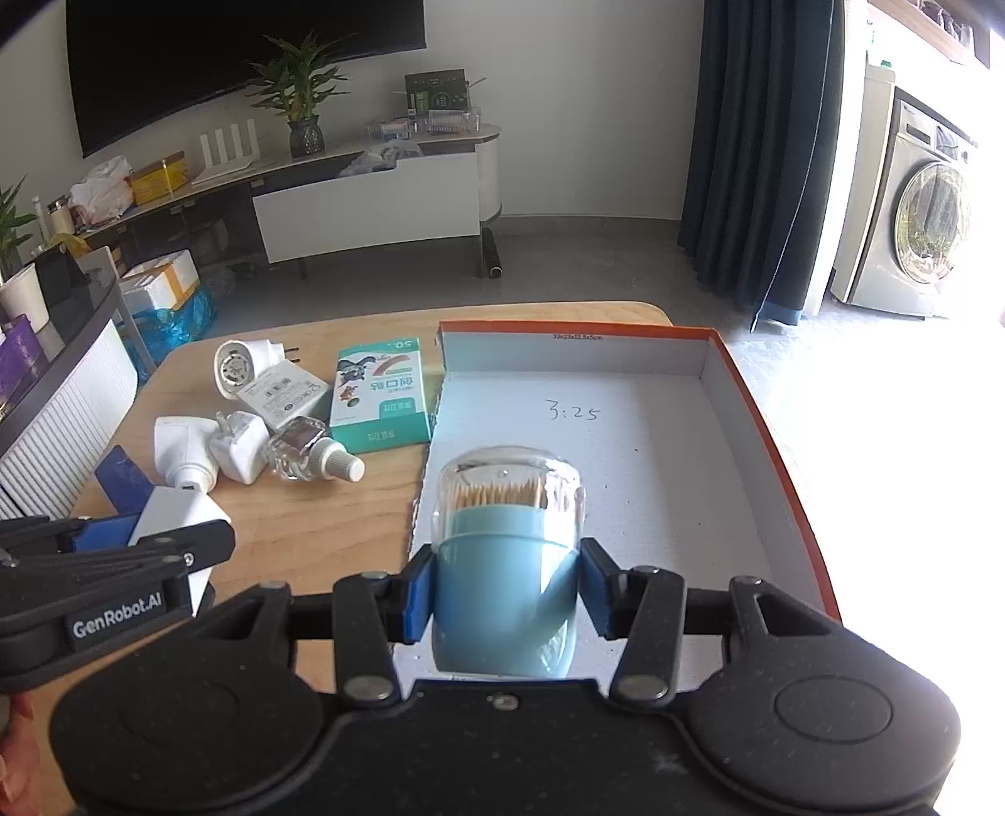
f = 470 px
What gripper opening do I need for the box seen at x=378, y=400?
7 centimetres

